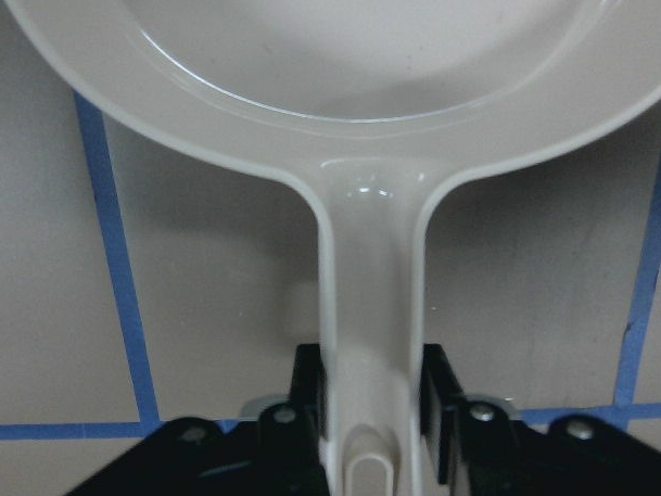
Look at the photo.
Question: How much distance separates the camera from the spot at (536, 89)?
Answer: In this image, the depth of the spot at (536, 89) is roughly 18.3 cm.

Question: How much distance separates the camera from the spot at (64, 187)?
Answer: In this image, the depth of the spot at (64, 187) is roughly 21.4 cm.

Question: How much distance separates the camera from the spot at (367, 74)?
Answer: In this image, the depth of the spot at (367, 74) is roughly 19.0 cm.

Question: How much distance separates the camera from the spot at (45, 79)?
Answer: In this image, the depth of the spot at (45, 79) is roughly 19.9 cm.

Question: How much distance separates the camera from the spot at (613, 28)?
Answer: In this image, the depth of the spot at (613, 28) is roughly 17.2 cm.

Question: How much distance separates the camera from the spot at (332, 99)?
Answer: In this image, the depth of the spot at (332, 99) is roughly 19.2 cm.

